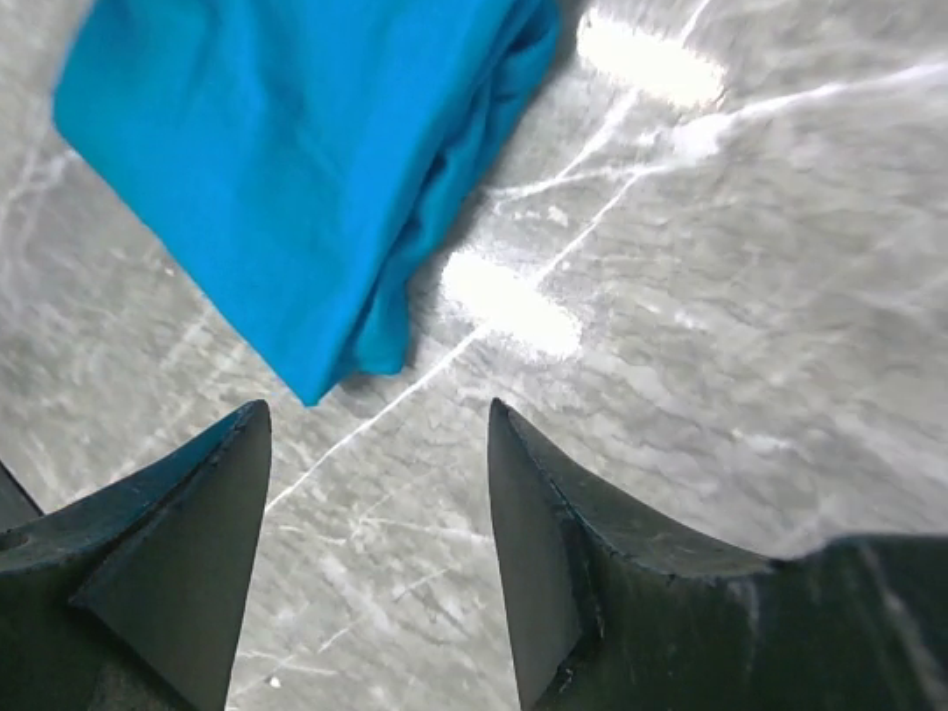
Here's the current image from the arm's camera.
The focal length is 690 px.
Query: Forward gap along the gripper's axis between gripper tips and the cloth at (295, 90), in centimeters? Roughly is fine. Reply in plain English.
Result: The forward offset of the cloth at (295, 90) from the gripper's fingertips along the approach axis is 18 cm.
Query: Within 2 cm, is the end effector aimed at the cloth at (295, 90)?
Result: No.
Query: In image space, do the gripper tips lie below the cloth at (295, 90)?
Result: Yes.
